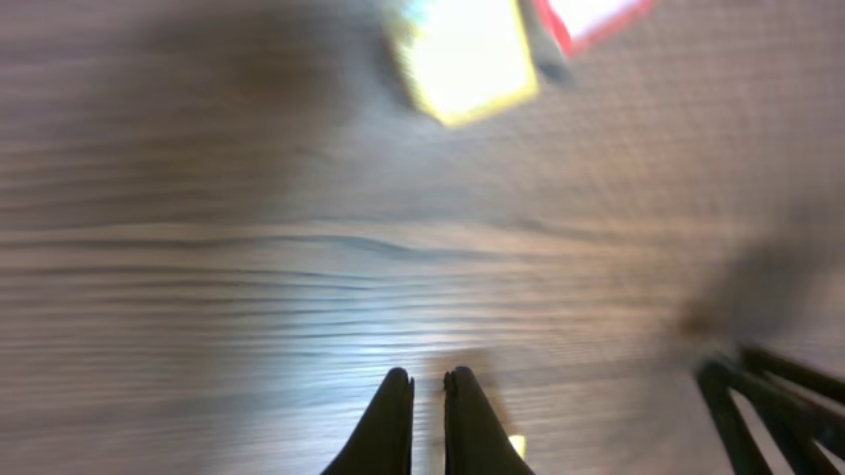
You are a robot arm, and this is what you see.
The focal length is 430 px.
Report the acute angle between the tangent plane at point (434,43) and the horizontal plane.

2°

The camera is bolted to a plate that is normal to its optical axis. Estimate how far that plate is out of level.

24°

